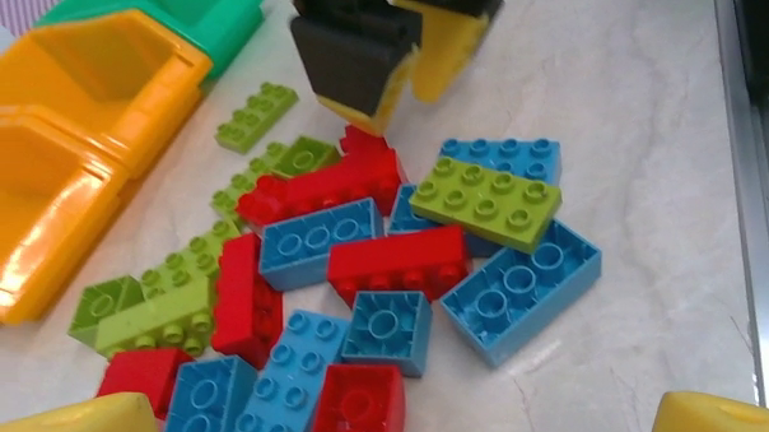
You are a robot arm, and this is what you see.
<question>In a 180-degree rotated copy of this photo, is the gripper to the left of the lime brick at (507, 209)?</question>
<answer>No</answer>
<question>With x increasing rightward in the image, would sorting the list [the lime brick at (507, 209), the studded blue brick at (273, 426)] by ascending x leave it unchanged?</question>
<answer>No</answer>
